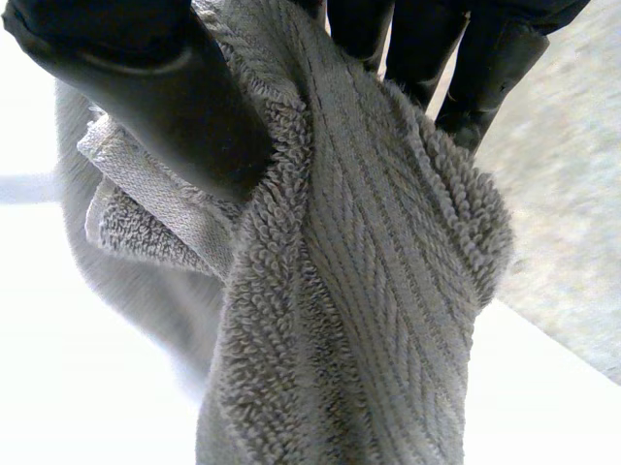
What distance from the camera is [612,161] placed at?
52.1 centimetres

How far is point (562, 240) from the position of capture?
0.575 metres

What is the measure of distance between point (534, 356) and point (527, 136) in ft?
1.088

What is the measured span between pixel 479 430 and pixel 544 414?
0.365 feet

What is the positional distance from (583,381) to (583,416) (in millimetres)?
76

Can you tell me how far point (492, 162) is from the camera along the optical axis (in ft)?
2.032

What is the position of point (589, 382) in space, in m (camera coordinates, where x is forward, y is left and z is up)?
(0.549, -0.409, -0.222)

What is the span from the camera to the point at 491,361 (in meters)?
0.518

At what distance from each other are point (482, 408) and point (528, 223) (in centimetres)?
30.4

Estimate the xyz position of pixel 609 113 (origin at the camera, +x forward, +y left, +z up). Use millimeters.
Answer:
(514, -411, 157)

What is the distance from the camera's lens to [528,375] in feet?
1.705

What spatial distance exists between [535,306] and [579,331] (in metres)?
0.068

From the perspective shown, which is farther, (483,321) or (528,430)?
(483,321)

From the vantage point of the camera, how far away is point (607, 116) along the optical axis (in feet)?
1.694

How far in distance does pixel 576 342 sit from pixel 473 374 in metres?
0.225

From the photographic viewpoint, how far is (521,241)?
0.610 m

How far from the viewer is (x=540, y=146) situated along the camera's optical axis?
57.2cm

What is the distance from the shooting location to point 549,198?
0.576m

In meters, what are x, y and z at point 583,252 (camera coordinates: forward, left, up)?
(0.560, -0.409, -0.034)
